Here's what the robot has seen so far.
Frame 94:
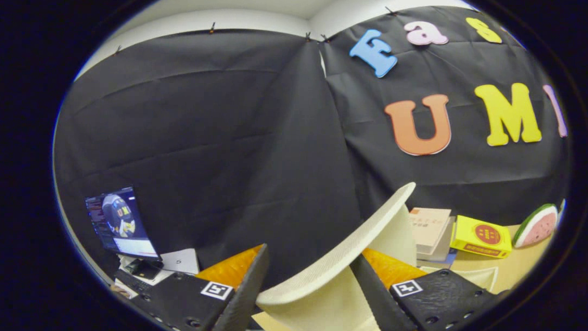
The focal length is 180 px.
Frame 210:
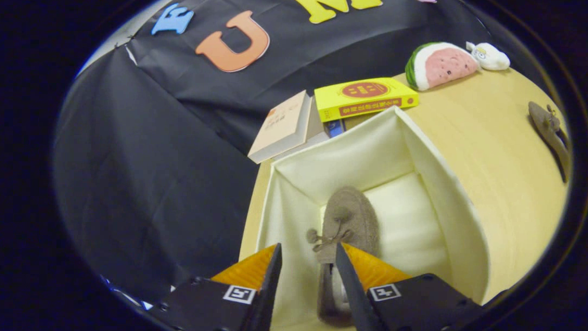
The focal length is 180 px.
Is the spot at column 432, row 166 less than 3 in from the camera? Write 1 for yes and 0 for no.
0
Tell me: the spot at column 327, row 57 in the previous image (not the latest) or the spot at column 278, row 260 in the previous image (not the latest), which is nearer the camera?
spot at column 278, row 260 in the previous image (not the latest)
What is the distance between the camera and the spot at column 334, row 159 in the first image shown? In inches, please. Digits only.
36.9
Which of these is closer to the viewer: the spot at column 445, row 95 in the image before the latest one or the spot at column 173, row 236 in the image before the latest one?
spot at column 445, row 95 in the image before the latest one
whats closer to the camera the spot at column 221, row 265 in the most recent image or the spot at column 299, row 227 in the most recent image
spot at column 299, row 227 in the most recent image
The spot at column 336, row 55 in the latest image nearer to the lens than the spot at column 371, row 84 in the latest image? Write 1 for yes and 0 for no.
0
